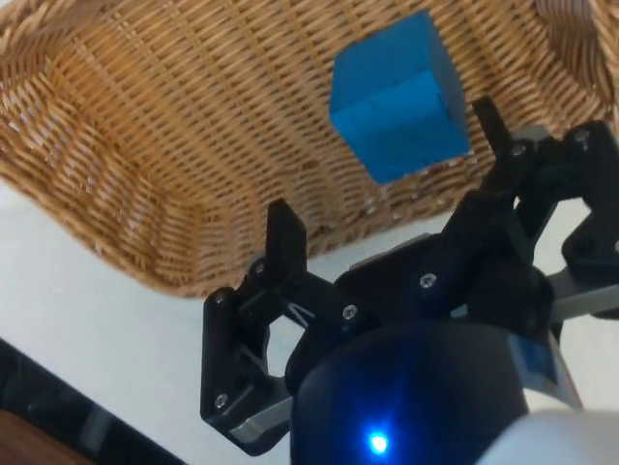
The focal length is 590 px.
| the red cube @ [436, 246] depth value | Not in this picture |
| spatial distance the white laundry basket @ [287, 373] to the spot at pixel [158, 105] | No white laundry basket visible |
| basket pixel | [146, 195] |
